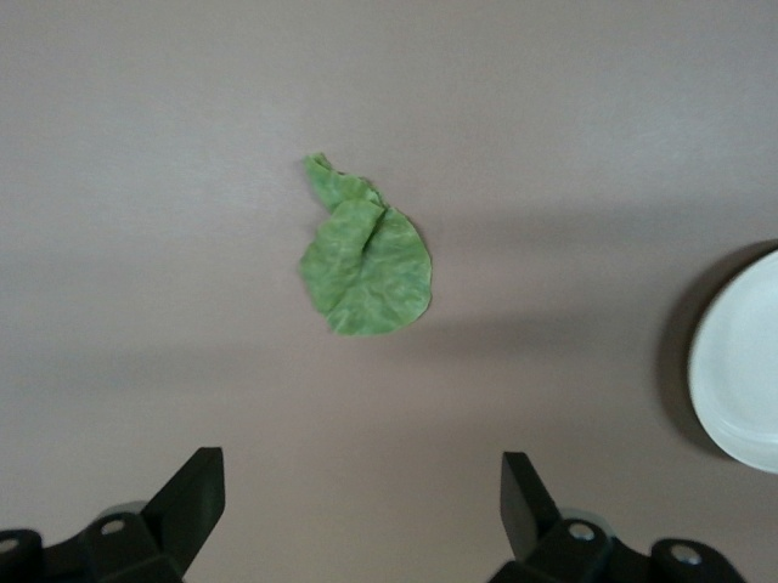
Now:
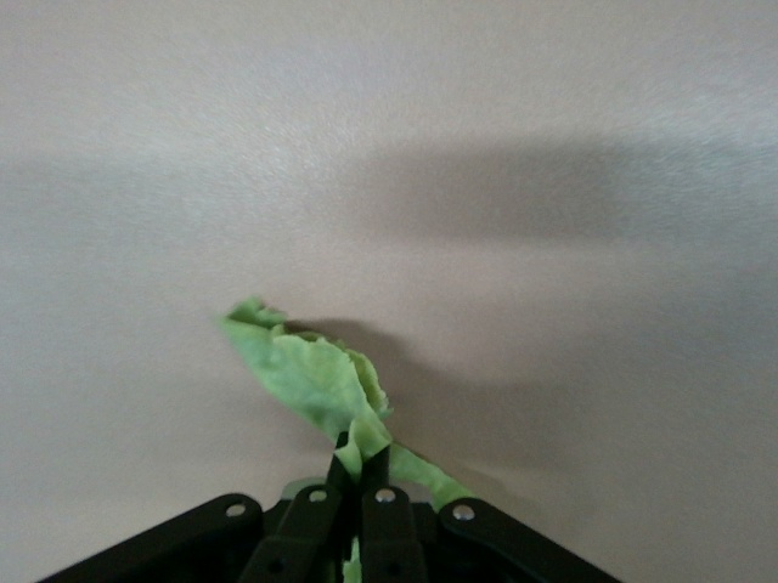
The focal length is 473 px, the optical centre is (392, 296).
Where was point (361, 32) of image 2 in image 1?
[342, 25]
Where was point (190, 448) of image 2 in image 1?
[263, 239]
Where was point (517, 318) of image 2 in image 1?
[421, 155]
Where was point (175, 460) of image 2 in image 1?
[255, 247]
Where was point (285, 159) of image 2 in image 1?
[310, 84]
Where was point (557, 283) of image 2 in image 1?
[438, 136]
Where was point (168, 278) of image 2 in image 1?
[253, 146]
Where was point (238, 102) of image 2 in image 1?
[288, 59]
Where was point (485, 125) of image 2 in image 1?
[399, 65]
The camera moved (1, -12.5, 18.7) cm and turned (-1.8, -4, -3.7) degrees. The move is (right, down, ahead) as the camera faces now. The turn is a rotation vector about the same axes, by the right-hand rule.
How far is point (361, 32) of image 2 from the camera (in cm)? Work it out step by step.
Match in image 1: (342, 25)
Lens distortion: small
Without the rotation = (342, 25) rotated by (1.8, 4, 3.7) degrees = (393, 4)
Parallax in x = 393 − 361 = 32 px
Pixels from centre = 393 − 392 = 1 px
Depth = (focal length × move right − pixels from centre × move ahead) ÷ parallax = (473 × 1 − 1 × 18.7) ÷ 32 = (473 − 18.7) ÷ 32 = 454.3 ÷ 32 = 14.2 cm
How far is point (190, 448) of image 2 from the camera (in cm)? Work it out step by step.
Match in image 1: (263, 239)
Lens distortion: small
Without the rotation = (263, 239) rotated by (1.8, 4, 3.7) degrees = (302, 218)
Parallax in y = 218 − 448 = -230 px
Pixels from centre = 218 − 296 = -78 px
Depth = (focal length × move down − pixels from centre × move ahead) ÷ parallax = (473 × (-12.5) − (-78) × 18.7) ÷ (-230) = (-5912.5 − (-1458.6)) ÷ (-230) = -4453.9 ÷ (-230) = 19.4 cm
